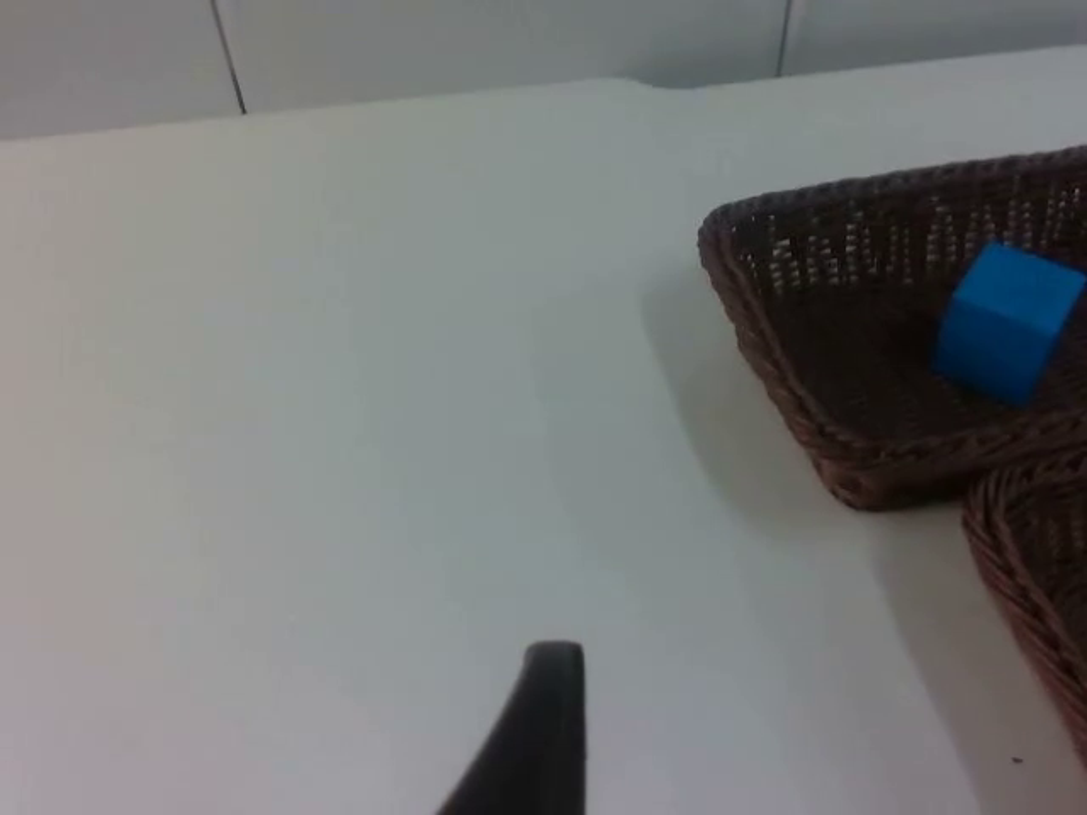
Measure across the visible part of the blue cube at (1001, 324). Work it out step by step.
Real size ≈ 6.8 cm
Edges: (972, 387), (1034, 257)
Size in the image = √((1034 − 972)² + (387 − 257)²) = 144 px
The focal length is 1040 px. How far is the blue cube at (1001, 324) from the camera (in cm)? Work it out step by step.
Distance = focal length × real size / size in the image = 1040 × 6.8 / 144 = 49.1 cm
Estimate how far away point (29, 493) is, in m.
0.51
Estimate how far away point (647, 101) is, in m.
0.75
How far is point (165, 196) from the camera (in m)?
0.68
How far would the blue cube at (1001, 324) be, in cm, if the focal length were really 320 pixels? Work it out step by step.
Distance = focal length × real size / size in the image = 320 × 6.8 / 144 = 15.1 cm
